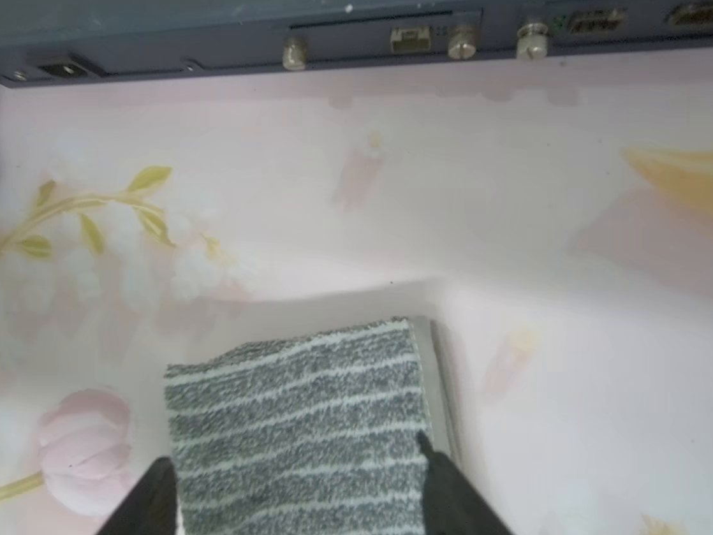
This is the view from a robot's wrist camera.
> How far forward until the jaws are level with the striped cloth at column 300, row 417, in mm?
Close to 75 millimetres.
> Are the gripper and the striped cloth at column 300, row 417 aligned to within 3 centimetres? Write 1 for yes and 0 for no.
0
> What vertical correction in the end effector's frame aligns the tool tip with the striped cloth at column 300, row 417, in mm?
The gripper should go 64 millimetres down.
